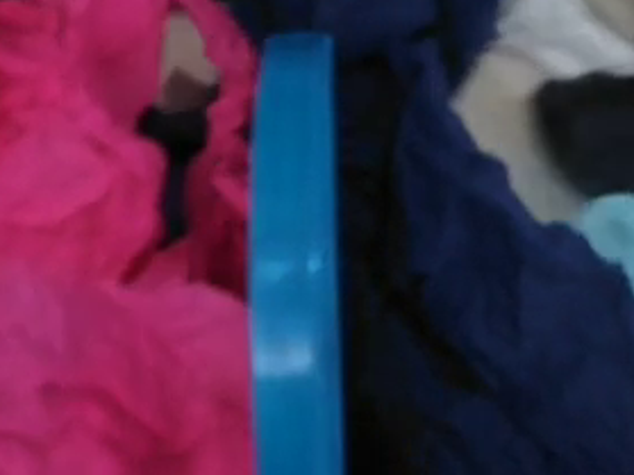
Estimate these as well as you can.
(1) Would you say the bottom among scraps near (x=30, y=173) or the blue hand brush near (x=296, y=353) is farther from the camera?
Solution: bottom among scraps
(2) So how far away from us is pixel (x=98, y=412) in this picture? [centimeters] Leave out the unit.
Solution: 14
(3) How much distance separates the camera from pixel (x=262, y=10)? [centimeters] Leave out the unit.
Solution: 20
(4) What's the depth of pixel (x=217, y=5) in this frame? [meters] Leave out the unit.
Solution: 0.20
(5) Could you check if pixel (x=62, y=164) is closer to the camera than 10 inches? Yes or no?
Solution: Yes
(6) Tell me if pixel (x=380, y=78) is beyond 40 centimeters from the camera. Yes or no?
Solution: No
